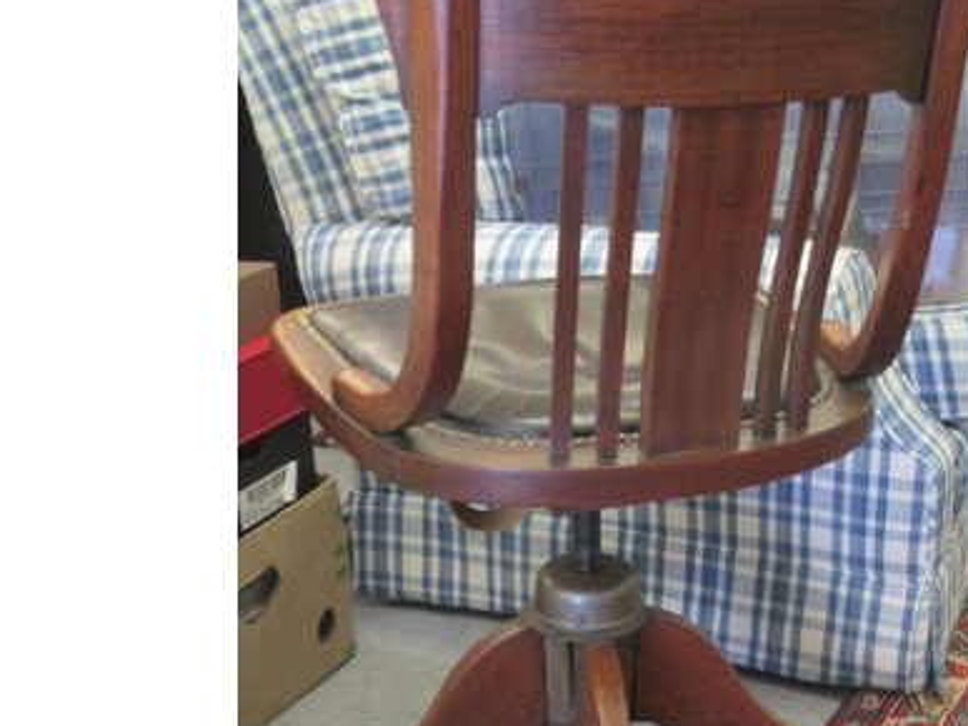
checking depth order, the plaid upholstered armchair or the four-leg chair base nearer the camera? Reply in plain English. In this photo, of the plaid upholstered armchair and the four-leg chair base, the one closer to the camera is the four-leg chair base.
